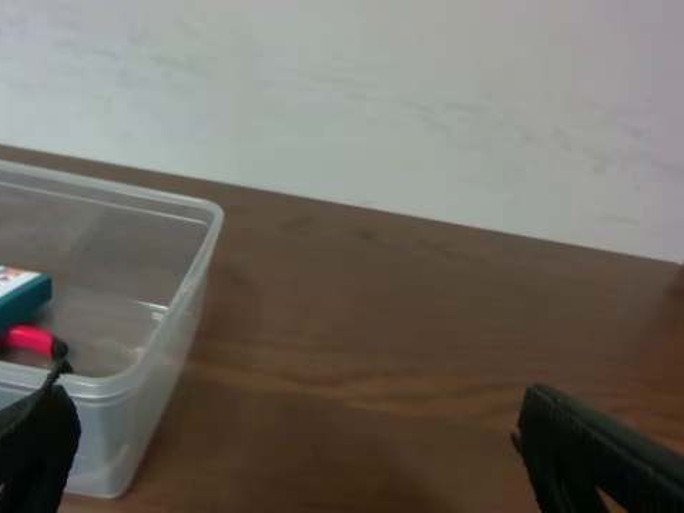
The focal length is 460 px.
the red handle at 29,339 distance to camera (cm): 28.8
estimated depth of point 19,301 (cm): 29.2
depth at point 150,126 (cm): 56.1
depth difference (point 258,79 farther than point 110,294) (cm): 17.5
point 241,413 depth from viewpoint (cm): 29.6
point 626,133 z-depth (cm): 59.6
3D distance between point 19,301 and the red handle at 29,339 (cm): 2.8
